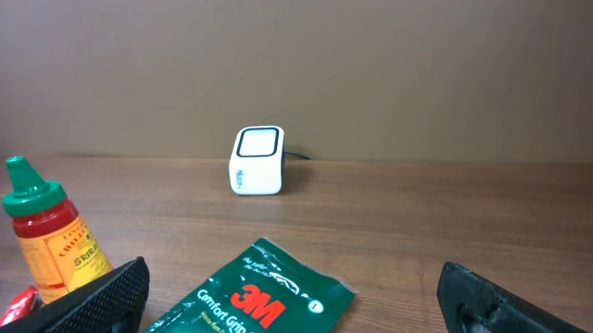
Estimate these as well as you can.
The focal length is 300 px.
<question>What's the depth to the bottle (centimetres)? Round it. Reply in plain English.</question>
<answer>26cm from the camera.</answer>
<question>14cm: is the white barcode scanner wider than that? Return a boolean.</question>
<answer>False</answer>
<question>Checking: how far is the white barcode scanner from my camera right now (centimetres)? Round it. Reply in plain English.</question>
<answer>About 50cm from the camera.</answer>
